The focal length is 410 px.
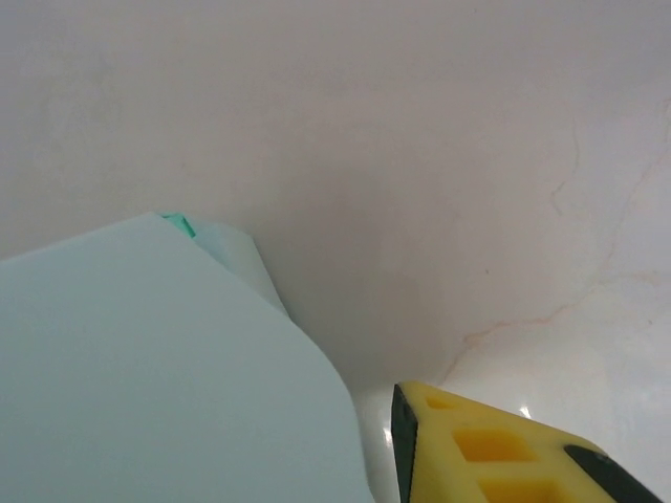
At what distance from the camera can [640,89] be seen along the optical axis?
0.344 ft

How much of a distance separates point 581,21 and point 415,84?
0.146ft

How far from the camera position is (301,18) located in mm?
102

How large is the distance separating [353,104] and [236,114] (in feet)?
0.098

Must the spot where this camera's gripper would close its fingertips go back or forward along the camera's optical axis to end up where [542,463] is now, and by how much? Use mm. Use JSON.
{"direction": "back", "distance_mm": 35}

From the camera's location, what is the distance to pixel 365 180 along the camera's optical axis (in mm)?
107

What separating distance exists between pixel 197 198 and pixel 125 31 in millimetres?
45

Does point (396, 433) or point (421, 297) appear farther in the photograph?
point (421, 297)

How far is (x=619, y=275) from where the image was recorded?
0.364 ft

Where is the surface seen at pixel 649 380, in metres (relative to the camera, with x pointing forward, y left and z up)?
(0.115, -0.089, -0.036)

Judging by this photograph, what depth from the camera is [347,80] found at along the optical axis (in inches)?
4.09

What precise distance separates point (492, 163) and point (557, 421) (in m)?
0.075

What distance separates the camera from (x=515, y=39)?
0.103 meters

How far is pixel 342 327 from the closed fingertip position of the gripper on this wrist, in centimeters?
2.2

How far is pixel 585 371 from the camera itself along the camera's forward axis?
0.114m

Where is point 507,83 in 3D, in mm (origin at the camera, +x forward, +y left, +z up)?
(104, -45, 43)

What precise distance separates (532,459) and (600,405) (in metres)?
0.073

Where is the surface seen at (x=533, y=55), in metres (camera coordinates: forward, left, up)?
(0.104, -0.051, 0.050)

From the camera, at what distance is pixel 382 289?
11.0 centimetres

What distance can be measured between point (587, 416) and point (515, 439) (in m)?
0.067

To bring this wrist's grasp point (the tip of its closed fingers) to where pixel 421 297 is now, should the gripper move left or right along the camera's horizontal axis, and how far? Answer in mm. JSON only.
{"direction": "right", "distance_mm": 22}

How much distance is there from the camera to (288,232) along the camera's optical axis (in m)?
0.108

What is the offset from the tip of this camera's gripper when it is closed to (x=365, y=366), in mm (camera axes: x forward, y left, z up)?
(19, -7, 2)
